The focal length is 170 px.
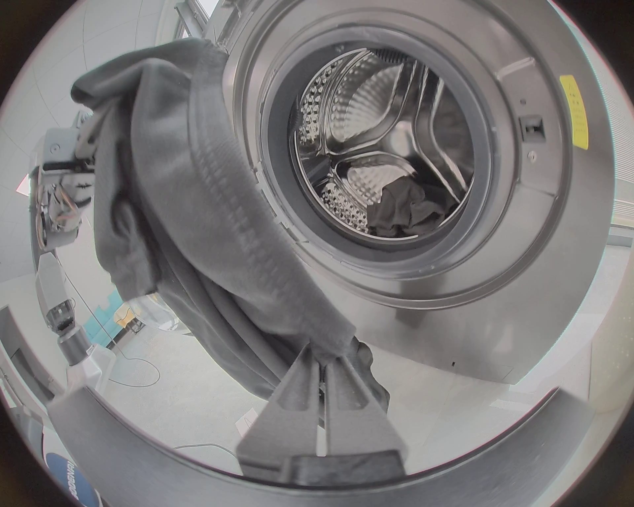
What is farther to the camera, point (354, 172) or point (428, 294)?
point (354, 172)

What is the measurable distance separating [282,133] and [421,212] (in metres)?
0.26

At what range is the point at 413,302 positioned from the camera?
0.25 meters

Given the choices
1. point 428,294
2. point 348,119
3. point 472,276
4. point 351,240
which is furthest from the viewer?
point 348,119

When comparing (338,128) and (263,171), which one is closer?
(263,171)

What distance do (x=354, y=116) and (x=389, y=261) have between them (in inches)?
15.88

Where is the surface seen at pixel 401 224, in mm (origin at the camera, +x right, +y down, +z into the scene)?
(145, -49, 277)

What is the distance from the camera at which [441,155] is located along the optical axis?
310 mm

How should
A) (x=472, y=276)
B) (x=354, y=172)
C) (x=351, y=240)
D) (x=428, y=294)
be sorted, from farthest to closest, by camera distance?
(x=354, y=172) > (x=351, y=240) > (x=428, y=294) > (x=472, y=276)

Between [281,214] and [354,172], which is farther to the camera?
[354,172]

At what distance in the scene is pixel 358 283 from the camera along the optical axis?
320 mm

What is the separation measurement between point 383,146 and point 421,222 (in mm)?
266

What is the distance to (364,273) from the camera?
11.49 inches

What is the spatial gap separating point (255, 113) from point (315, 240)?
24.8 centimetres

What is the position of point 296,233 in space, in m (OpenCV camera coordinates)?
(-0.047, -0.042, 0.362)

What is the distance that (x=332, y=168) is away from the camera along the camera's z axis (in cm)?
53.4

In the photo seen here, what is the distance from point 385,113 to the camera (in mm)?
323

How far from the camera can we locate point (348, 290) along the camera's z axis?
35.2 centimetres

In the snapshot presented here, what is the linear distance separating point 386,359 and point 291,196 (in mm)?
474

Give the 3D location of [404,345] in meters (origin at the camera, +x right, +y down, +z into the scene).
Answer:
(0.200, 0.217, 0.344)

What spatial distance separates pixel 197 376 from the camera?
1.915 feet

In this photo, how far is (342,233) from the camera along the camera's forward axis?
345mm

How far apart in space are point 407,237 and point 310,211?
191mm
